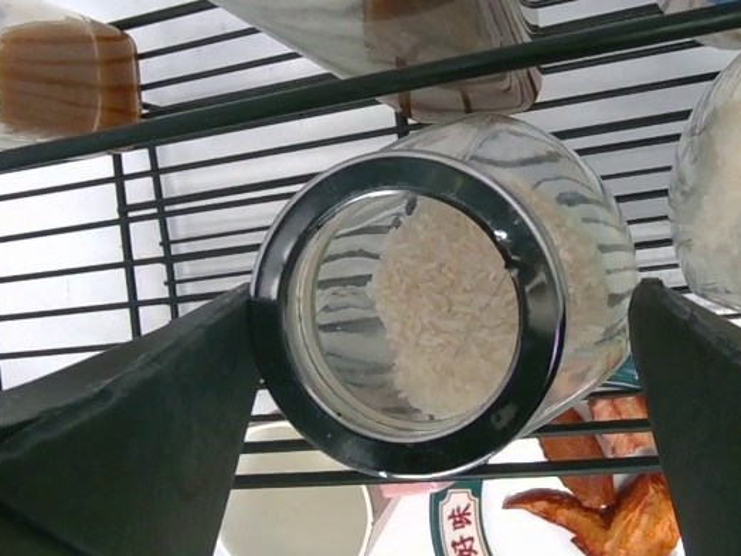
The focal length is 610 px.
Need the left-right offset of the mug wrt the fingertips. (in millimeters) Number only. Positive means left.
+87
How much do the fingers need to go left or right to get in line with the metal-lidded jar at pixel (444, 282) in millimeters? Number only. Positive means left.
+1
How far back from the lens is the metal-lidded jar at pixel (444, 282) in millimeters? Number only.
131
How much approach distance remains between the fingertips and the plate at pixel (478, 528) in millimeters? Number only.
9
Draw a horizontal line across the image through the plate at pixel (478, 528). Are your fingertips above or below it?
above
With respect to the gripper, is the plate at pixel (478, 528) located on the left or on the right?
right
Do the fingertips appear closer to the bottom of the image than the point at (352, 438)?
no
